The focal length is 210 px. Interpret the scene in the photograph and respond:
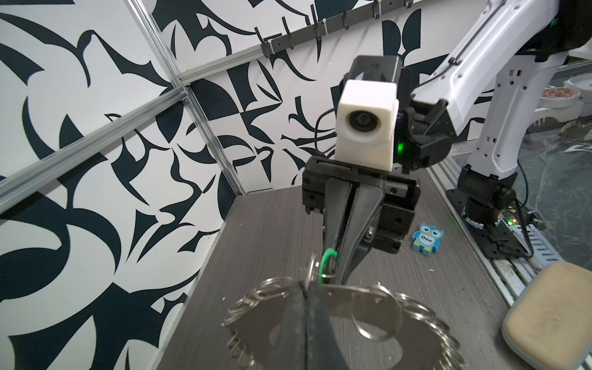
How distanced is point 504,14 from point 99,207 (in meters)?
0.73

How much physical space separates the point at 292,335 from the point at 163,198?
0.65m

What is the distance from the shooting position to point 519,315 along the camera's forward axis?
320 mm

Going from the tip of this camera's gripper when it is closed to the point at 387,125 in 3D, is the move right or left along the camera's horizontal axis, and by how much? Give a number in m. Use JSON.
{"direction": "right", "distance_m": 0.050}

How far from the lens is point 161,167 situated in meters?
0.59

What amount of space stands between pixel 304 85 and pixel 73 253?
657mm

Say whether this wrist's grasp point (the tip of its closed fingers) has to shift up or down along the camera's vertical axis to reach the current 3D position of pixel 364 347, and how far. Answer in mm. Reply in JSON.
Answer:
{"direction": "down", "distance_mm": 240}

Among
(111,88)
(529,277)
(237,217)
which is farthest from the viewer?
(237,217)

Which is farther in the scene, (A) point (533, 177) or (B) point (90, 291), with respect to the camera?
(A) point (533, 177)

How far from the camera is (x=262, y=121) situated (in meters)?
0.74

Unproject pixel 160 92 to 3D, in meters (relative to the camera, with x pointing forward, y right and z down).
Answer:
(0.620, -0.429, -0.238)

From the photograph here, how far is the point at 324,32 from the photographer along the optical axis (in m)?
0.56

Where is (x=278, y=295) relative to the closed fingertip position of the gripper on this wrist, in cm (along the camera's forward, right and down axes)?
(0.8, -1.1, 0.4)

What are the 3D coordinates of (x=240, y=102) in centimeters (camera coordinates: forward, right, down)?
(71.2, -21.6, -24.1)

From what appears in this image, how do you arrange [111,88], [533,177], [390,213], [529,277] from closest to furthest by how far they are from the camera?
[390,213]
[529,277]
[111,88]
[533,177]

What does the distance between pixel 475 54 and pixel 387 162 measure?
199 mm

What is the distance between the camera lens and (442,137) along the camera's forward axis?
0.795 feet

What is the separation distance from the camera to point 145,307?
0.49 m

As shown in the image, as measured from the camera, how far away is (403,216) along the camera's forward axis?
175mm

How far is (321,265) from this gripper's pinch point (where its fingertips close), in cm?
3.1

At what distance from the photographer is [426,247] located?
0.47 metres

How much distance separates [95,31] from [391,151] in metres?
0.69

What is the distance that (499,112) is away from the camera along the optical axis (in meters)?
0.35

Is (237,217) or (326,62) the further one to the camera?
(237,217)

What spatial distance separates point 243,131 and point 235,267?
0.44m

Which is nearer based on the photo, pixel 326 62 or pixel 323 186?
pixel 323 186

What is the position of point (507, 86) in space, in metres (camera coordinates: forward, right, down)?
(0.330, 0.327, -0.135)
